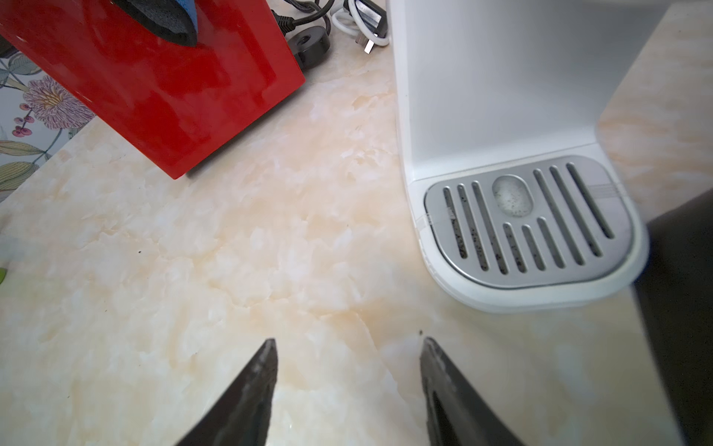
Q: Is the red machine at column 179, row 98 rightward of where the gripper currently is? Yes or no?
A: no
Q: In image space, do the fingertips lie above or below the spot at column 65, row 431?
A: above
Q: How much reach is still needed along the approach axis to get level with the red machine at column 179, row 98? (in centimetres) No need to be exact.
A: about 18 cm
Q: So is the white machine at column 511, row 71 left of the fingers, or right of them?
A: right
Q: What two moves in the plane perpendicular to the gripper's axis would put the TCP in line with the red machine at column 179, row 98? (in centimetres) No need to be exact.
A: left by 15 cm and up by 7 cm
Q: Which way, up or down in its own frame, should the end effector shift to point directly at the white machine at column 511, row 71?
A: up
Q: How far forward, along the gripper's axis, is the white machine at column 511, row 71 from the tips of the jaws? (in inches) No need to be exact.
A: about 3 in
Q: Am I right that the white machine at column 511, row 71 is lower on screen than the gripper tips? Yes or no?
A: no
